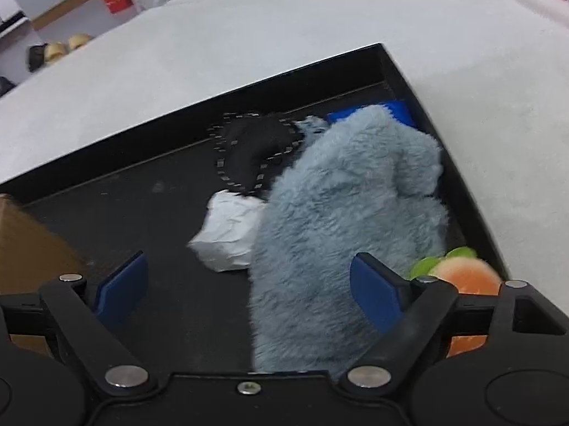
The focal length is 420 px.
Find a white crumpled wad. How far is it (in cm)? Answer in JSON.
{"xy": [228, 236], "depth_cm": 21.5}
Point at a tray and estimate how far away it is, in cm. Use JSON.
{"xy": [163, 236], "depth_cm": 26.6}
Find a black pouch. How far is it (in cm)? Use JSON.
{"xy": [253, 147], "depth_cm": 23.9}
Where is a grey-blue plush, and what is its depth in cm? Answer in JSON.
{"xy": [342, 203], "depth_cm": 15.8}
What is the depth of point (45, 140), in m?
0.435
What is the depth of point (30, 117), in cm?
49.3
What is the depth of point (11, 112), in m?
0.532
